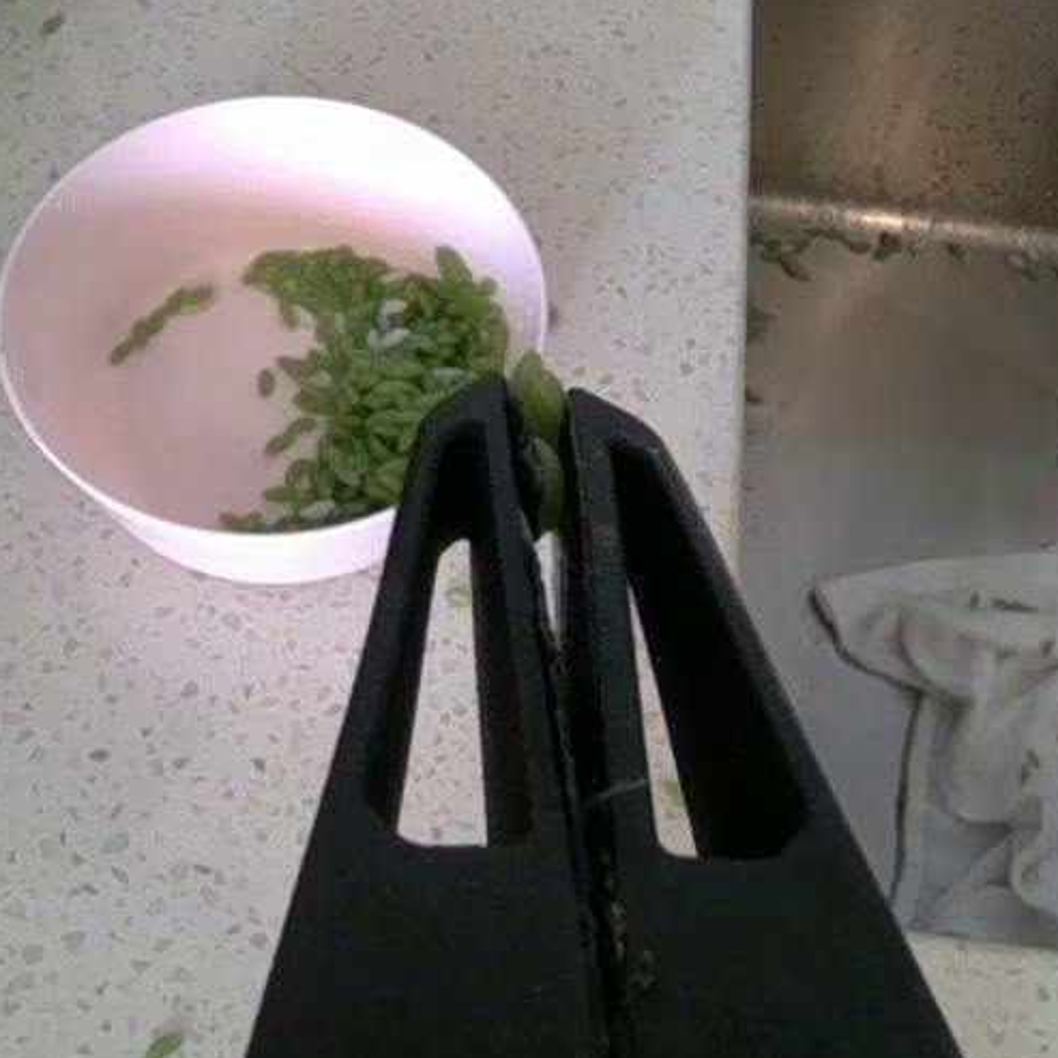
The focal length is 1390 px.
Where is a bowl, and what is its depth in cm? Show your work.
Position in the image: (275, 172)
Edge pixels: (112, 513), (402, 120)
Apparent size = √((402 - 112)² + (513 - 120)²) = 488 px
True size ≈ 11.4 cm
Distance = focal length · true size / apparent size = 1390 · 11.4 / 488 = 32.5 cm
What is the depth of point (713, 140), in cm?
37.5
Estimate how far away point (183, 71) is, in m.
0.39
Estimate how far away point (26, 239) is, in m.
0.30
